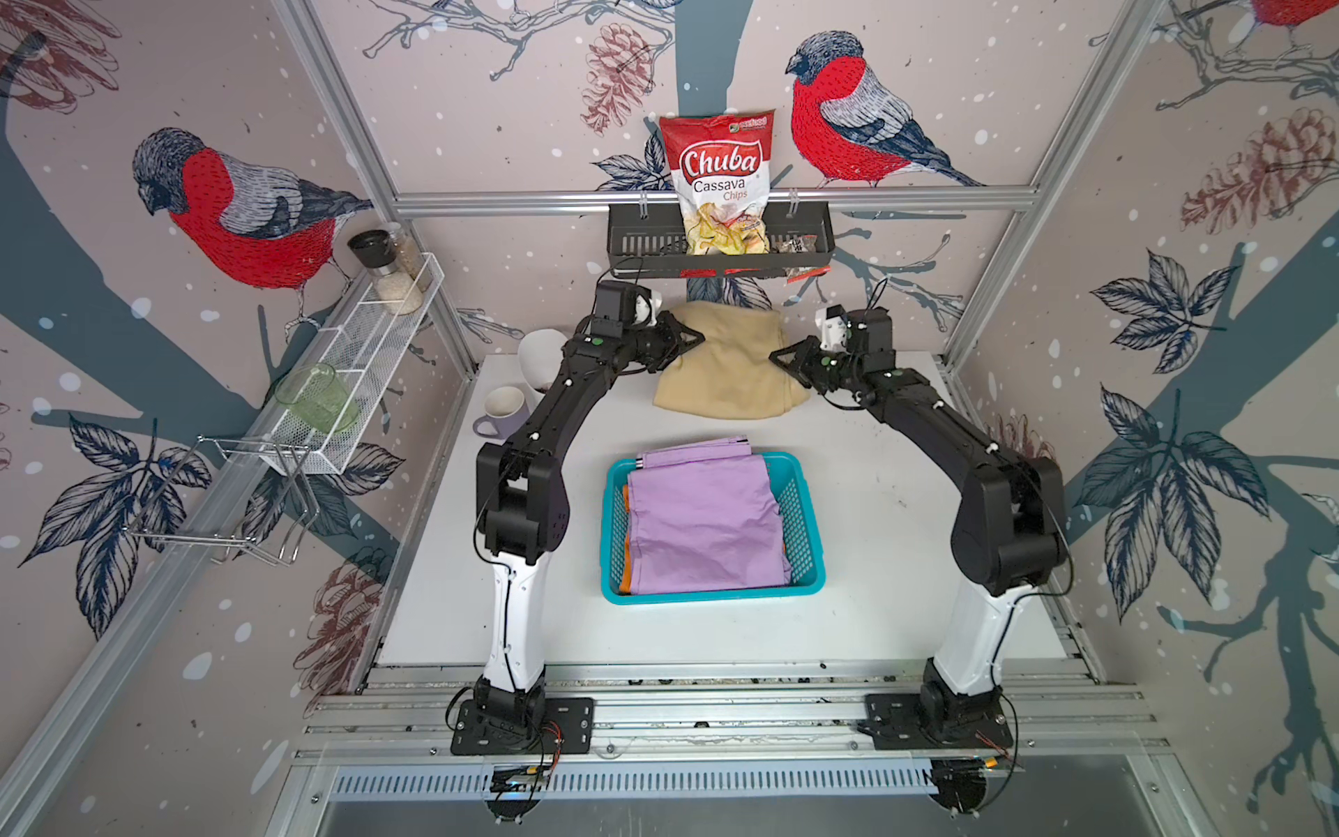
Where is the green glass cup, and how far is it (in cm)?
(316, 390), 70.0 cm
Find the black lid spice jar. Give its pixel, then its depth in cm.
(377, 250), 79.8 cm
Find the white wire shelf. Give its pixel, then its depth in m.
(319, 423), 0.683 m
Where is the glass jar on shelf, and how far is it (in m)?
(402, 291), 0.842 m
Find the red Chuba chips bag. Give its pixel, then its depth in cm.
(720, 162), 81.5 cm
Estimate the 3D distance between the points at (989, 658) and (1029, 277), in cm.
76.7
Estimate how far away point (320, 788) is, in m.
0.709
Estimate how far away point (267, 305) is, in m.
0.700
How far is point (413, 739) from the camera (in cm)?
74.7
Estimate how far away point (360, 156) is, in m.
0.859
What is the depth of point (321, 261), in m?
0.806
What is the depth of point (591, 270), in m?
1.107
